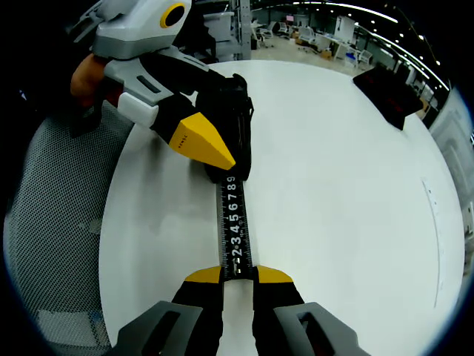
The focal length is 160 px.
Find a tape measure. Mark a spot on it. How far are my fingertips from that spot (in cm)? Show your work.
Where the fingertips would meet: at (243, 259), depth ≈ 12.5 cm
Tape measure: at (232, 222), depth ≈ 12.3 cm
Forward = object depth − fingertip depth = 12.3 − 12.5 = -0.2 cm
Right of the fingertips ≈ -0.9 cm
Down from the fingertips ≈ -3.4 cm
Straight-line distance = √(forward² + right² + down²) = √((-0.2)² + (-0.9)² + (-3.4)²) = 3.5 cm
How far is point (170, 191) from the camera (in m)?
0.17
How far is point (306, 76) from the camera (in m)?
0.31
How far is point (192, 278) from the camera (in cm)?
8.1
